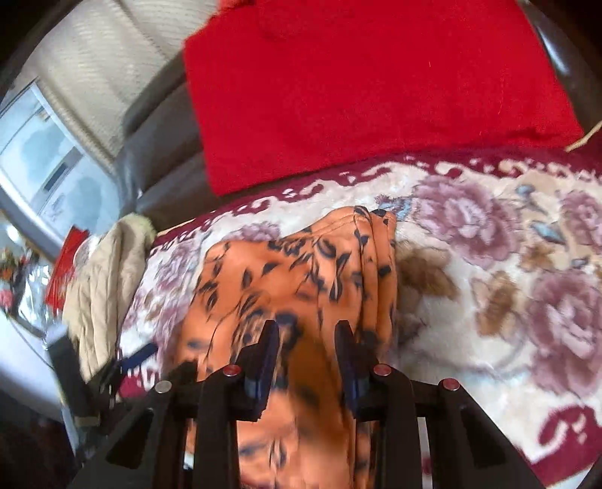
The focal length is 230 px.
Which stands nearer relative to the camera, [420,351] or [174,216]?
[420,351]

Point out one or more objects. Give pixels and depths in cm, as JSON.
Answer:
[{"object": "garment", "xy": [271, 271], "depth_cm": 20.7}]

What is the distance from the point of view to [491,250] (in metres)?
0.179

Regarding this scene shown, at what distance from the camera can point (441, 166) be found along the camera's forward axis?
27.4 centimetres

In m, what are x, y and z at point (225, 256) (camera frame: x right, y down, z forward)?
(-0.096, -0.008, 0.264)

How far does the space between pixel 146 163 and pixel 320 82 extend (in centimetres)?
65.1

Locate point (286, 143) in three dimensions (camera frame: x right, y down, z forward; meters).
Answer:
(-0.035, -0.225, 0.391)

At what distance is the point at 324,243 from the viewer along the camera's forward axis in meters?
0.193

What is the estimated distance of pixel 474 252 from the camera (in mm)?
185

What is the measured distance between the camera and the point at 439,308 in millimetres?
164

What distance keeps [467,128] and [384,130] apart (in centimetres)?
15.1

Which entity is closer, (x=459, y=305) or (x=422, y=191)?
(x=459, y=305)

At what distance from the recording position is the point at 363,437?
0.339ft

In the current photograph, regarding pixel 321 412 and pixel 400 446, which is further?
pixel 321 412

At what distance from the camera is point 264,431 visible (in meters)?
0.120

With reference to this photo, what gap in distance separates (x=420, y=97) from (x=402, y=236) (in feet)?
0.899

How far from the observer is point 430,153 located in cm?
30.4

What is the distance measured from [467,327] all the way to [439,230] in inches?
4.07
